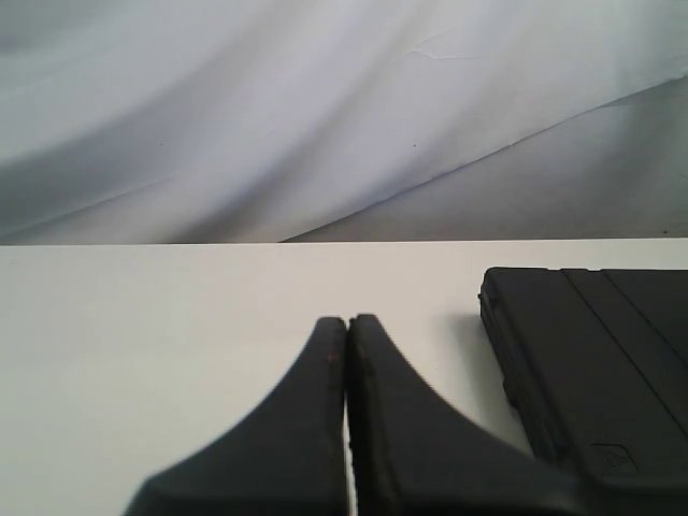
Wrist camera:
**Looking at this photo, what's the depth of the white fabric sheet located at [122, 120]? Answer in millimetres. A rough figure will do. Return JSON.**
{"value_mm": 880}

